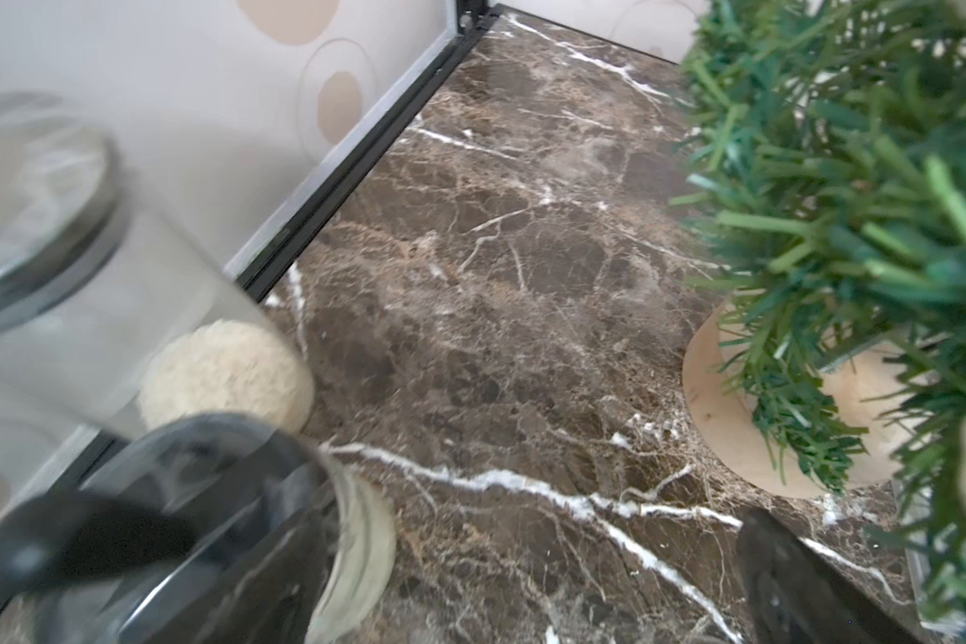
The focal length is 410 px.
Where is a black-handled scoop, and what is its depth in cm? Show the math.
Location: (73, 536)
Edges: (75, 489), (95, 579)
Size in pixels = sqrt((95 - 75)**2 + (579 - 489)**2) = 92 px
Real size ~ 1.7 cm
Depth = focal length * real size / size in pixels = 410 * 1.7 / 92 = 7.6 cm
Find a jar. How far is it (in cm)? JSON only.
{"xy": [77, 282], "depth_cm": 10.2}
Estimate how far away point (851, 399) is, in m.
0.157
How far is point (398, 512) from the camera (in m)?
0.205
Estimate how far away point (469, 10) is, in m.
0.467
